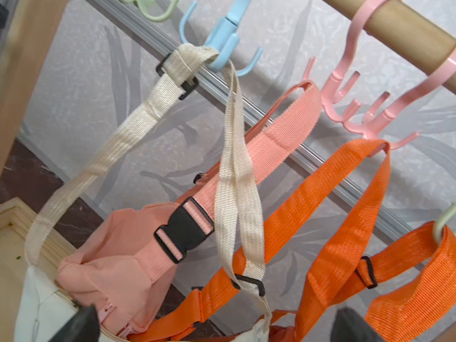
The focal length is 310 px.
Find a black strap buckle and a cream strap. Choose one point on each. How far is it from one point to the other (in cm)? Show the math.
Black strap buckle: pixel (182, 229), depth ≈ 32.5 cm
Cream strap: pixel (188, 57), depth ≈ 27.2 cm
Gap across the image ≈ 15.6 cm
Depth gap = 32.5 − 27.2 = 5.3 cm
Distance = √(gap across the image² + depth gap²) = √(15.6² + 5.3²) = 16.5 cm
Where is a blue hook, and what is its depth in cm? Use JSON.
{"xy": [221, 40], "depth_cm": 28.1}
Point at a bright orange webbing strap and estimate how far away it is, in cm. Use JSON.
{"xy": [288, 218], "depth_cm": 32.0}
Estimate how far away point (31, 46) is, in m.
0.339
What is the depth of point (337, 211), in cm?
57.1
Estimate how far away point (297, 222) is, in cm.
30.9
